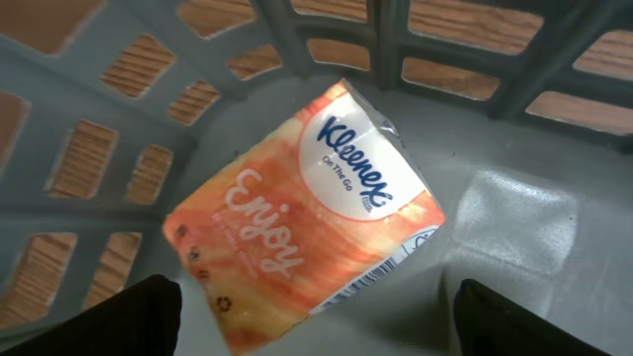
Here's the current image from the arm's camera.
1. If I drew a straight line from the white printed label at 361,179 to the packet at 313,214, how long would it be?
1.7 centimeters.
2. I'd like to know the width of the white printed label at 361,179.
3.5 centimeters.
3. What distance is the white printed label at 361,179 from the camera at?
9.1 centimeters.
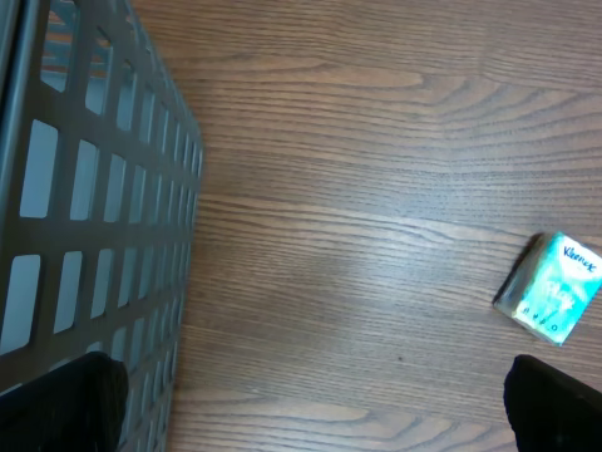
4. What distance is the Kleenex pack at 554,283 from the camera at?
30.6 centimeters.
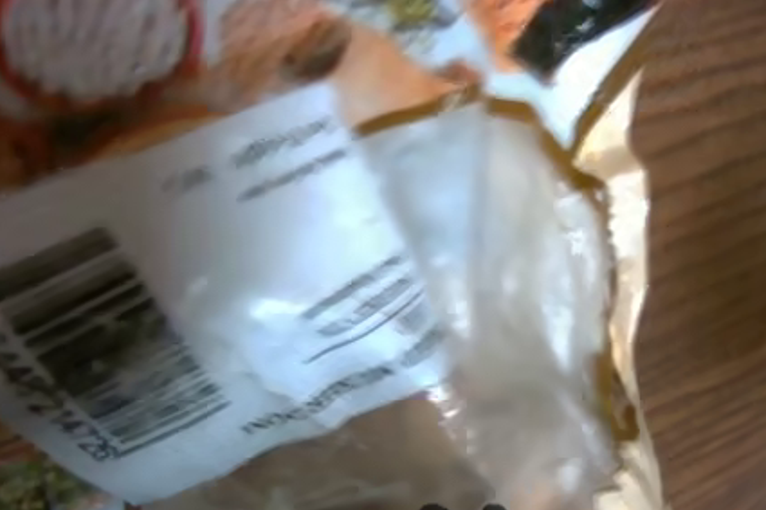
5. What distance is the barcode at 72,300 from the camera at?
8.0 centimeters.
